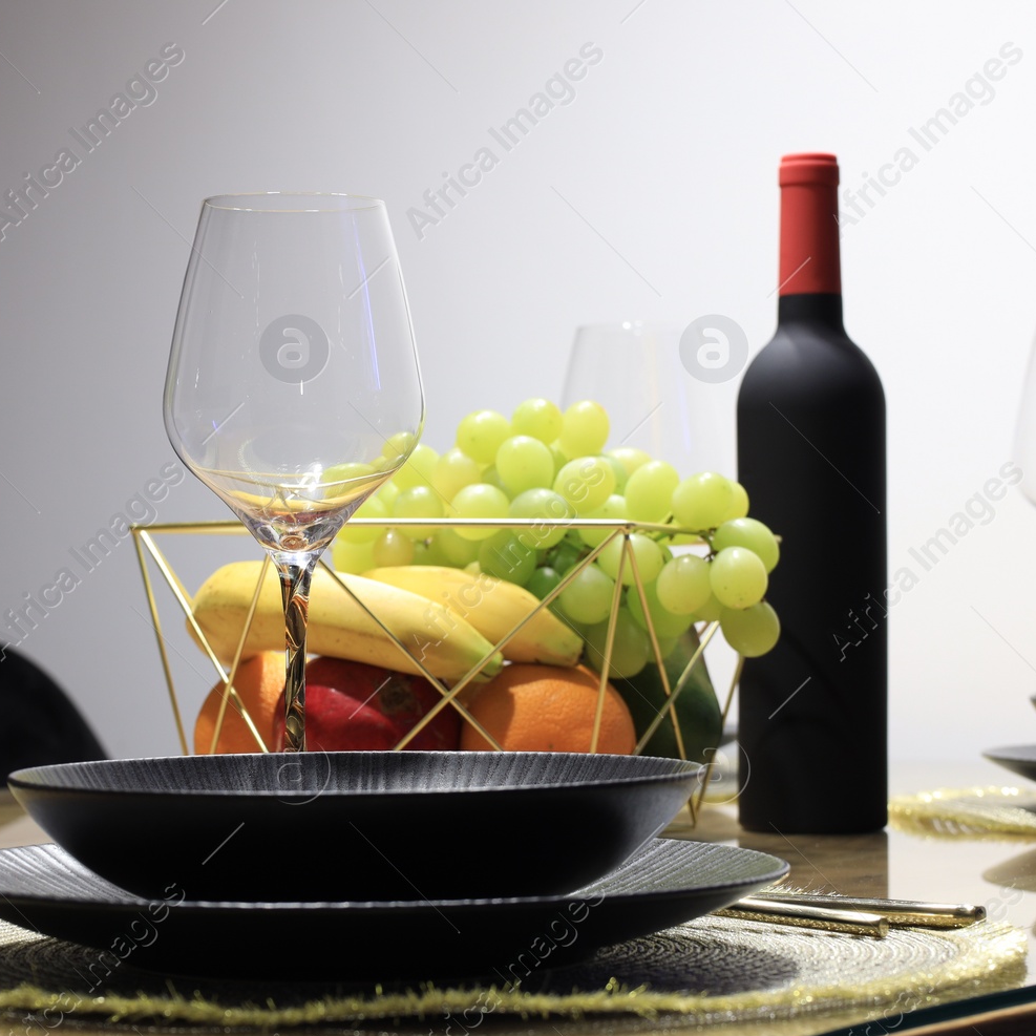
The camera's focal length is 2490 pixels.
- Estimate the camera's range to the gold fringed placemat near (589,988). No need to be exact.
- approx. 731 mm
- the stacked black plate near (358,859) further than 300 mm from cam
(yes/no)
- yes
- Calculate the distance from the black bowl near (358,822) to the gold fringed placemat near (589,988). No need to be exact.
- approx. 86 mm
